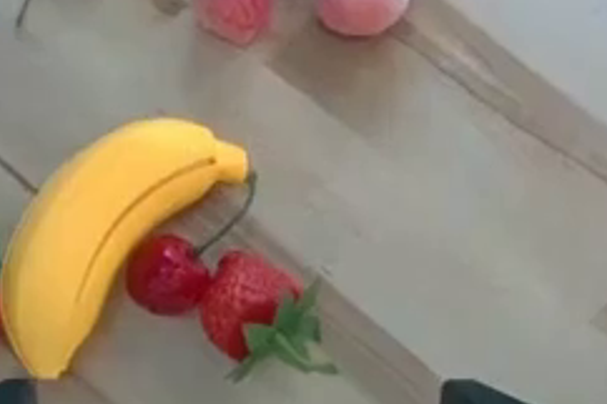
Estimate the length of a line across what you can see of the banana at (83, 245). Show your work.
Physical span: about 8.6 cm
Opposite edges: (6, 328), (197, 125)
Span in pixels = sqrt((197 - 6)^2 + (328 - 125)^2) = 279 px
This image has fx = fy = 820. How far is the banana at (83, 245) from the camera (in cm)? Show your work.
Depth = focal length * physical span / span in pixels = 820 * 8.6 / 279 = 25.3 cm
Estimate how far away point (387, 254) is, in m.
0.267
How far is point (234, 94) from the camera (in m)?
0.283
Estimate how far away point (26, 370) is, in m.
0.270
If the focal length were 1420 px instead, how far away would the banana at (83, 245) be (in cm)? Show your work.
Depth = focal length * physical span / span in pixels = 1420 * 8.6 / 279 = 43.8 cm
